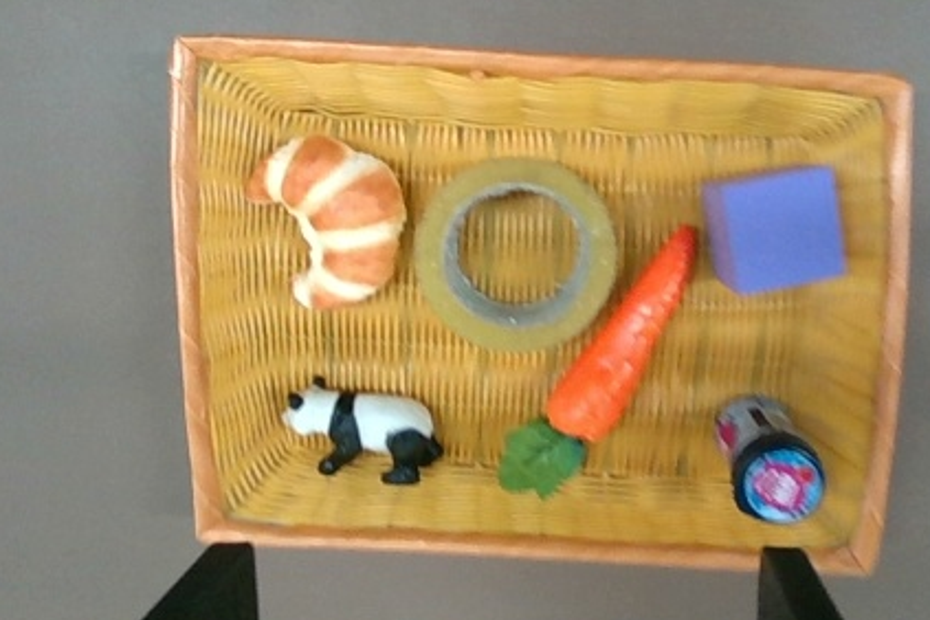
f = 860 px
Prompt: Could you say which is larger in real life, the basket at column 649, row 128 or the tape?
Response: basket

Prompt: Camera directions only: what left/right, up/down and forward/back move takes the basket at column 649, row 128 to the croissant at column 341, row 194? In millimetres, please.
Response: 173 to the left, 43 down, 38 back

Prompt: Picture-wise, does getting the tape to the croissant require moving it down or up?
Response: up

